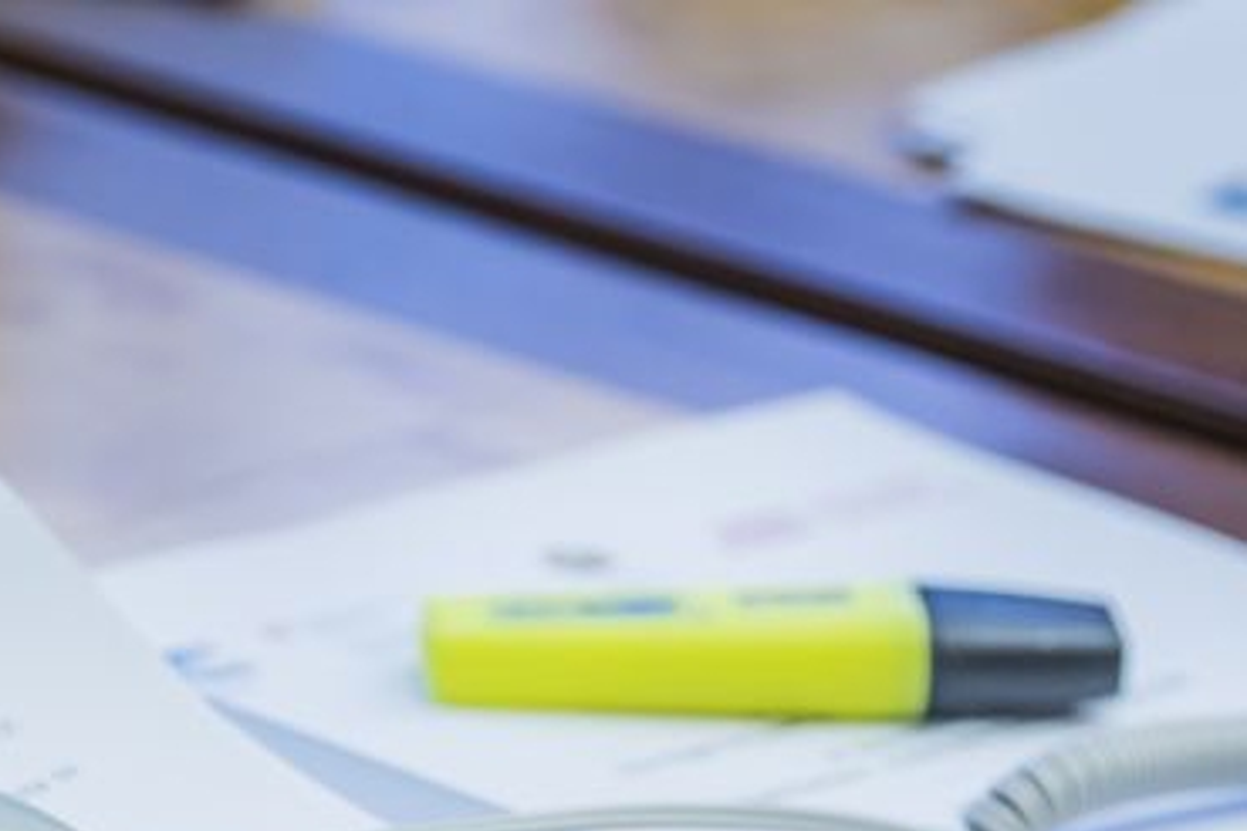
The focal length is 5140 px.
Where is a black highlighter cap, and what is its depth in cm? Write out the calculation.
Location: (1018, 653)
Endpoints: (931, 650), (1123, 657)
Size in pixels = √((1123 − 931)² + (657 − 650)²) = 192 px
Actual size ≈ 2.8 cm
Depth = focal length × actual size / size in pixels = 5140 × 2.8 / 192 = 75.0 cm
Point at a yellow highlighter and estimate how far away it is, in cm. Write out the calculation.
Location: (778, 653)
Endpoints: (427, 653), (1123, 653)
Size in pixels = 1123 − 427 = 696 px
Actual size ≈ 10.2 cm
Depth = focal length × actual size / size in pixels = 5140 × 10.2 / 696 = 75.3 cm
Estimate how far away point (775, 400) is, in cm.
88.3
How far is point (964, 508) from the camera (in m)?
0.835
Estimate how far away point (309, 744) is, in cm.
73.2
